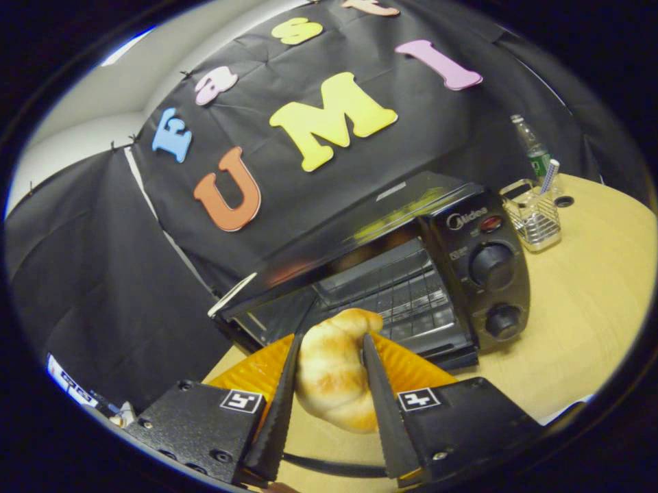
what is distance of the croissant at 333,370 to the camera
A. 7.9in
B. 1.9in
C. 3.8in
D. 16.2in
C.

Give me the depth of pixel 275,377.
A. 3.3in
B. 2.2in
A.

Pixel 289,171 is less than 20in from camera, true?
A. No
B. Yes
A.

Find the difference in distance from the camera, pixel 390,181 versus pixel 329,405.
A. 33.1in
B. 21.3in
B.

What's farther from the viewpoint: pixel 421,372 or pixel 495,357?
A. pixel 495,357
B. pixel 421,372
A.

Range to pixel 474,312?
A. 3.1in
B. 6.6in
B.

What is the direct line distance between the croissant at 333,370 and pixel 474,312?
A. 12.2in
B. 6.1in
B.

